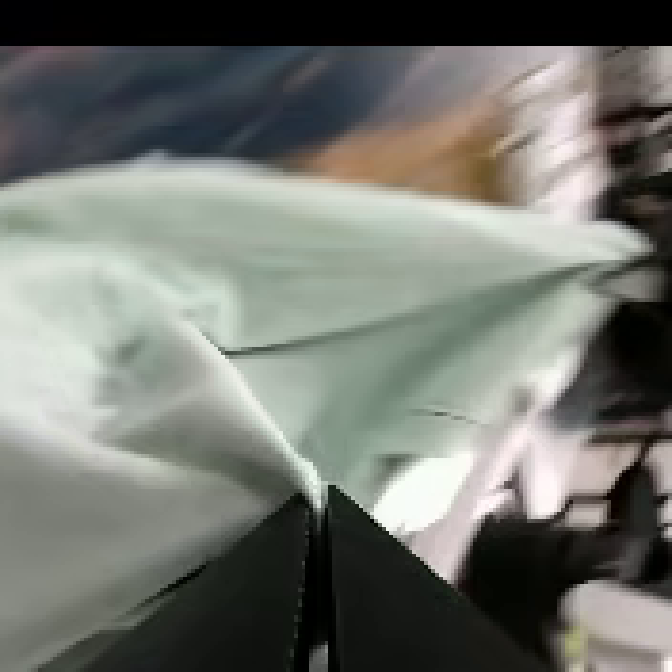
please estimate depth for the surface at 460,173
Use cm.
approximately 80.0 cm

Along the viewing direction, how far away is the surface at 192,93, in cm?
approximately 49.1 cm

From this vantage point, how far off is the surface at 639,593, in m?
approximately 0.703 m

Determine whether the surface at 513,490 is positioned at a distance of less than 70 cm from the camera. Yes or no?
no

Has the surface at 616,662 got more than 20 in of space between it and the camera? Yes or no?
yes

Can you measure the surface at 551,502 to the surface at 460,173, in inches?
approximately 15.6 in

